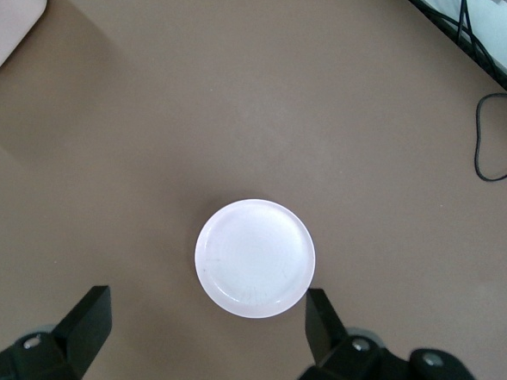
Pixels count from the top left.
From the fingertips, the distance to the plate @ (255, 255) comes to 37 centimetres.
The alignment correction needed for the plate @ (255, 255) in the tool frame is 5 centimetres right and 11 centimetres down.
